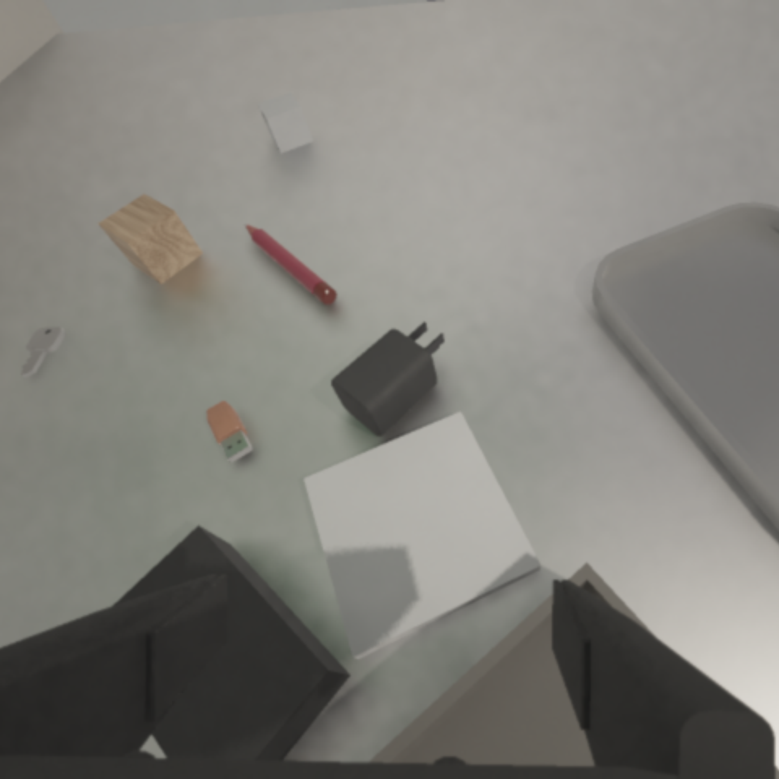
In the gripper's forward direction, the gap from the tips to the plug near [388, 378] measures 10.7 centimeters.
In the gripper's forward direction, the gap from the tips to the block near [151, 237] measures 18.6 centimeters.
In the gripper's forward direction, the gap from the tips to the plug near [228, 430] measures 12.2 centimeters.
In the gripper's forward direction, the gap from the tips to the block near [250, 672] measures 4.4 centimeters.
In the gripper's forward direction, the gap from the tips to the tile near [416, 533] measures 8.7 centimeters.
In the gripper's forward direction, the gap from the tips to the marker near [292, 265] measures 18.6 centimeters.
